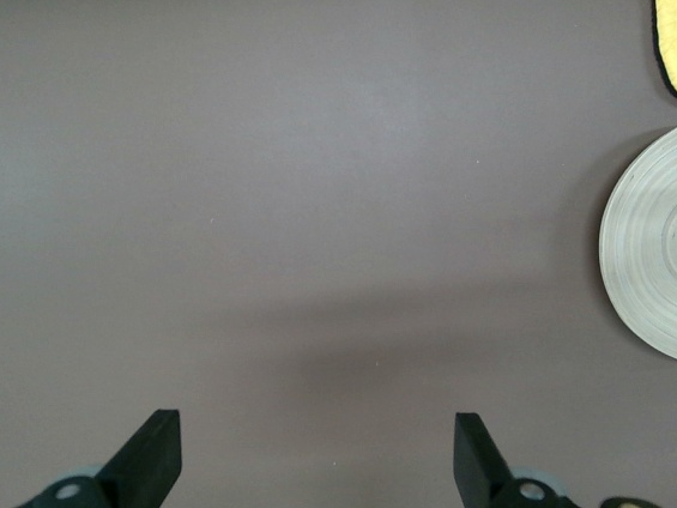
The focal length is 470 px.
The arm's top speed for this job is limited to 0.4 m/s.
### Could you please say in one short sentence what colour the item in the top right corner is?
It is yellow with a black edge.

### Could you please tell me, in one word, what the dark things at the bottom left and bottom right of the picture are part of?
Gripper

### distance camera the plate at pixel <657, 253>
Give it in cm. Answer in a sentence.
Looking through the camera, the plate at pixel <657, 253> is about 54.3 centimeters away.

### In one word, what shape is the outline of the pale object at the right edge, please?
Round

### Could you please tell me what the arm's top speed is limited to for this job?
0.4 m/s

